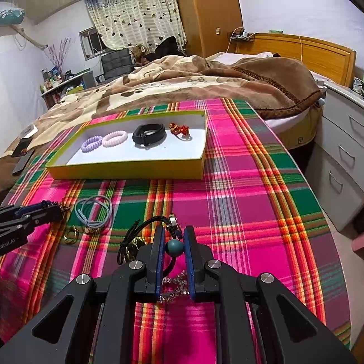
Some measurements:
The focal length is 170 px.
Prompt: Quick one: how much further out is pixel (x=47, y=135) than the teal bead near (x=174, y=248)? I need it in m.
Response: 0.513 metres.

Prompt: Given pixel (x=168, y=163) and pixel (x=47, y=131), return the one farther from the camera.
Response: Pixel (x=47, y=131).

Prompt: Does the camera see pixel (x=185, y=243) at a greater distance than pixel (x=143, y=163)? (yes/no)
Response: No.

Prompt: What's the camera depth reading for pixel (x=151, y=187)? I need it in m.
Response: 0.217 metres.

